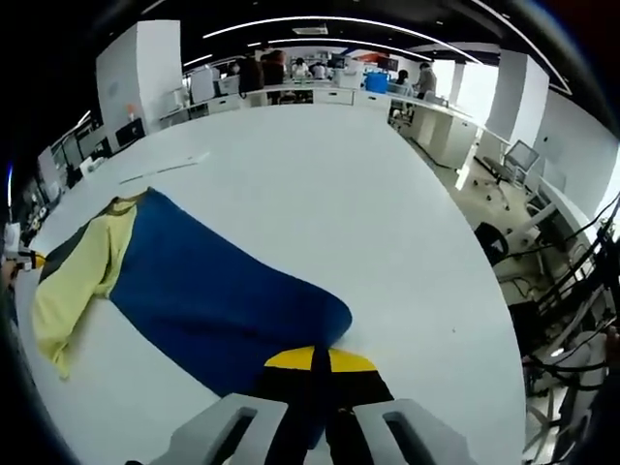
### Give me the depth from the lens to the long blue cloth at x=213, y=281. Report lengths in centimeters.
About 15.3 centimeters from the camera.

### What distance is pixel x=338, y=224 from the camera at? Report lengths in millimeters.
Close to 201 millimeters.

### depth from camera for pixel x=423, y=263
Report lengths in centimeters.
It's 16.2 centimeters away.

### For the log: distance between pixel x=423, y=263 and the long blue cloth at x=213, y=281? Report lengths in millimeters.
Close to 179 millimeters.

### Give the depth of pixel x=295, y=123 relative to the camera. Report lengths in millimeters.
Close to 469 millimeters.

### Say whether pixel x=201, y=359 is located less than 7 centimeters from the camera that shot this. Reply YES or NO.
NO

